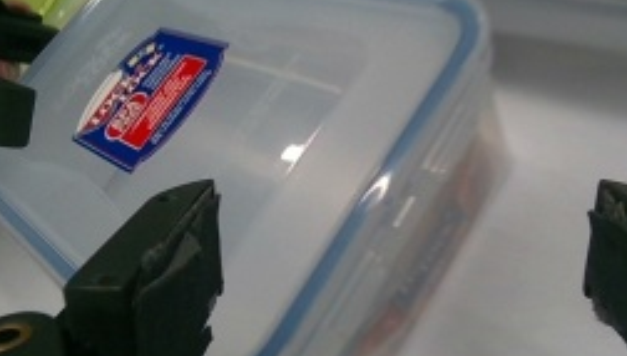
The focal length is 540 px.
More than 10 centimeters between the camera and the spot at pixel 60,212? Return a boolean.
true
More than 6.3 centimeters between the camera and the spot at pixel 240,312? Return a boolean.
true
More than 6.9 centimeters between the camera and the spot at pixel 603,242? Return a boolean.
true
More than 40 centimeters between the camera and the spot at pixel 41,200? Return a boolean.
false
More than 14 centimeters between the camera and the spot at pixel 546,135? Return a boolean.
true
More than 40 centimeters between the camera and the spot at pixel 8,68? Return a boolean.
false
